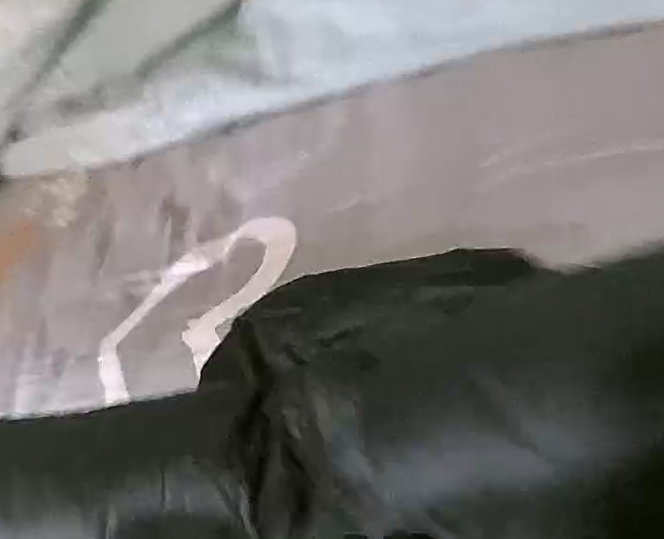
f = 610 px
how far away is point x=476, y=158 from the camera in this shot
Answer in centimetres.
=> I'd say 24.7 centimetres.
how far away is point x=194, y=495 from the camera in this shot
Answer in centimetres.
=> I'd say 15.6 centimetres.
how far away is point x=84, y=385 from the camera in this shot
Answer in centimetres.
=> I'd say 29.4 centimetres.
